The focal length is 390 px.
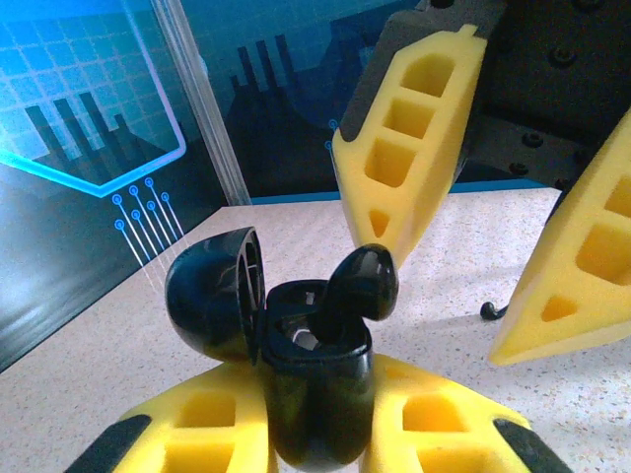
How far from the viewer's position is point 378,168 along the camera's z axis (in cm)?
10.0

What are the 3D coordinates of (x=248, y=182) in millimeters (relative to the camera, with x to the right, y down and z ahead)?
(-152, -122, 881)

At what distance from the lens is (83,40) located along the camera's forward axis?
604mm

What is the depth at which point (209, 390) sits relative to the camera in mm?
67

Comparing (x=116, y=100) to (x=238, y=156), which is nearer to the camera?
(x=116, y=100)

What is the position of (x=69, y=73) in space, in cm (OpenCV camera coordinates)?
(-38.0, -25.1, 58.6)

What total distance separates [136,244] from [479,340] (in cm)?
58.2

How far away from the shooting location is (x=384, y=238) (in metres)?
0.089

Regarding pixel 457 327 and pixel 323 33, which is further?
pixel 323 33

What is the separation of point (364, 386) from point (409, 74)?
74 millimetres

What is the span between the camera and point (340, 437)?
62 mm

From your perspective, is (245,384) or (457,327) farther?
(457,327)

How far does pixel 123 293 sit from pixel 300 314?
2.049 ft

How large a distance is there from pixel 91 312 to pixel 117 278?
3.22 inches

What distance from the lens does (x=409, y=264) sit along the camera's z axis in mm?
476

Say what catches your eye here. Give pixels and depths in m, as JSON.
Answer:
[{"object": "open charging case", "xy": [315, 393], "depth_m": 0.060}, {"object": "black earbud", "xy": [360, 286], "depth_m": 0.074}]

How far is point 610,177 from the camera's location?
7.5 centimetres

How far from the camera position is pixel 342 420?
0.061 m
